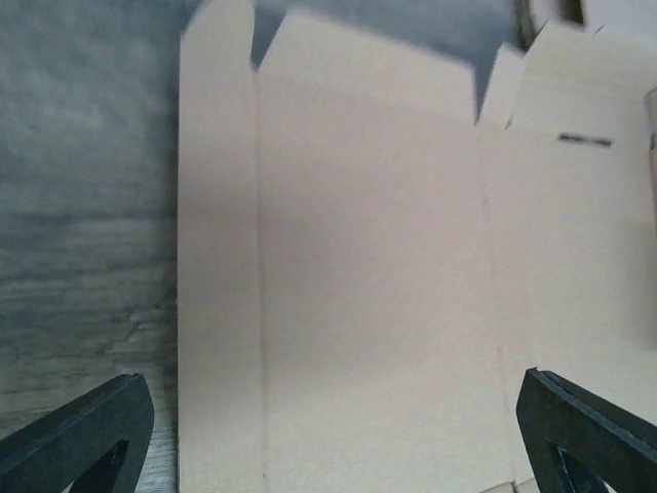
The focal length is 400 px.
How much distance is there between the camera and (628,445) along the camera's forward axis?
0.06 metres

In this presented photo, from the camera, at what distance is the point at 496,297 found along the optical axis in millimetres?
226

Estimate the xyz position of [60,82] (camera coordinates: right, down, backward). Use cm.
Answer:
(-9.7, -6.0, -14.2)

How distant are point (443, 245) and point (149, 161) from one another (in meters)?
0.15

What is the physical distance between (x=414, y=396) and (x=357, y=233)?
0.08 metres

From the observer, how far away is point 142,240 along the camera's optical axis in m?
0.14

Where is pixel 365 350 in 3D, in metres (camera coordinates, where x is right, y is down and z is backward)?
(0.015, 0.045, -0.180)

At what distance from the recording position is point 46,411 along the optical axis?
0.394 ft

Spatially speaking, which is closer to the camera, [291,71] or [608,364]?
[291,71]

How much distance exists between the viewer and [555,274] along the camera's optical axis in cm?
25.6

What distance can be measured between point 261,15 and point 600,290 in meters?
0.27

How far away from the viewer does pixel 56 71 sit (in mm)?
142

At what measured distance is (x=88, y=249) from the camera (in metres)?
0.14

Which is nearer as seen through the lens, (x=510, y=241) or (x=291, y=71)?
(x=291, y=71)

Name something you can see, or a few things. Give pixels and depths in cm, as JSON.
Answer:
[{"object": "sheet", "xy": [370, 256], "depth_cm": 19.2}]

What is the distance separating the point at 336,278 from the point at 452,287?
0.07 meters

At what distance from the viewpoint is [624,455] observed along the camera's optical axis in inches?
2.43

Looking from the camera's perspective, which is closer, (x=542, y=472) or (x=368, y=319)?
(x=542, y=472)
